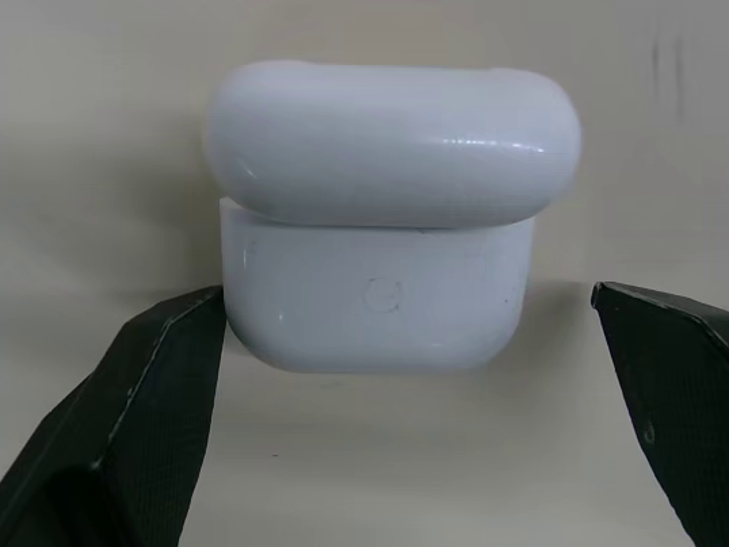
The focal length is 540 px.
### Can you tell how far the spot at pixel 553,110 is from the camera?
Its depth is about 7.2 centimetres.

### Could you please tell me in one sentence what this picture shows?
A glossy white case with rounded edges, resembling an earbud case, sits on a pale surface between two dark gripper fingers.

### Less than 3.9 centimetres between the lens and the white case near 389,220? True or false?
false

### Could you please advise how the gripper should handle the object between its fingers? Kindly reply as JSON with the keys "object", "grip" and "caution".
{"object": "glossy white case", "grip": "close both fingers gently on the sides of the lower part", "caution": "avoid squeezing hard or pulling on the upper part, as the smooth surface may slip or get scratched"}

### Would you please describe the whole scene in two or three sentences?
The view looks onto a pale, slightly marked surface in rather dim light. A shiny white case with a rounded upper part and a lower part bearing a faint circle is near the middle. Two dark, textured gripper fingers reach in from the lower left and lower right.

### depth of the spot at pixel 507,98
Maybe 7.1 centimetres.

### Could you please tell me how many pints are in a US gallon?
There are eight US pints in a US gallon.

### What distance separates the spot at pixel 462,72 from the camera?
Maybe 7.4 centimetres.

